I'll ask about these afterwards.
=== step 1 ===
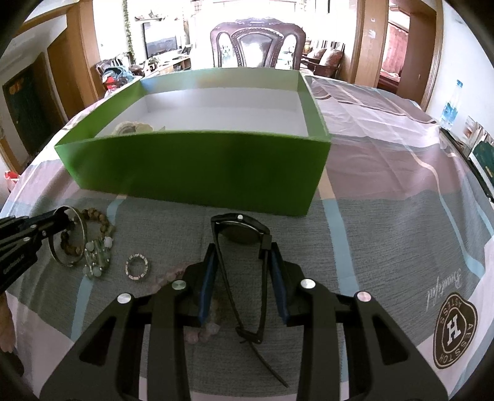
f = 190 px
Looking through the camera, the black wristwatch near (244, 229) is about 0.12 m away.
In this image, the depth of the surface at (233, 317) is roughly 0.11 m.
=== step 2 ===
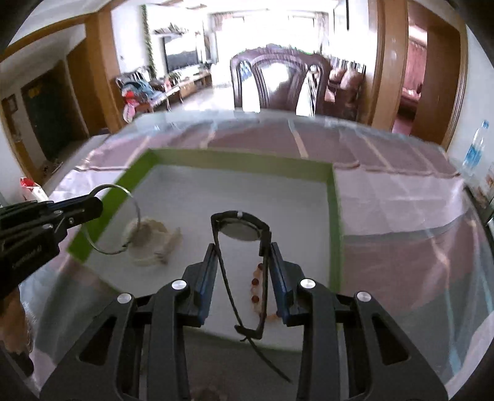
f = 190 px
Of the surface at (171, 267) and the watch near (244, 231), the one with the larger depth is the surface at (171, 267).
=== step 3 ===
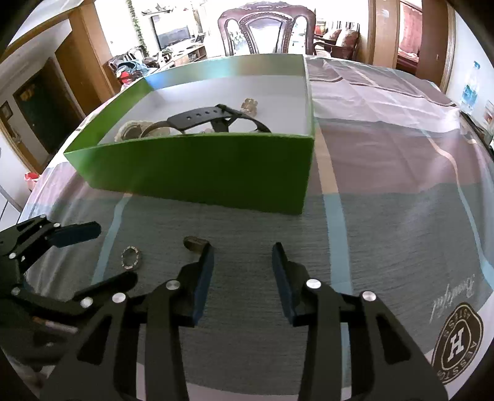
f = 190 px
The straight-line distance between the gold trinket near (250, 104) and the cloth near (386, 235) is 0.21 m.
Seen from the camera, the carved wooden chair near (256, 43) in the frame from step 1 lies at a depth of 0.65 m.
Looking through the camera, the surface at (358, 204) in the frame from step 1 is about 0.16 m away.
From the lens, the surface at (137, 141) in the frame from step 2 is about 0.47 m away.
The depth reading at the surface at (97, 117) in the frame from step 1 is 0.19 m.
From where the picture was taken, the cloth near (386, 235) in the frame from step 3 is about 0.12 m away.
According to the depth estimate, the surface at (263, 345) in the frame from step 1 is 0.09 m from the camera.
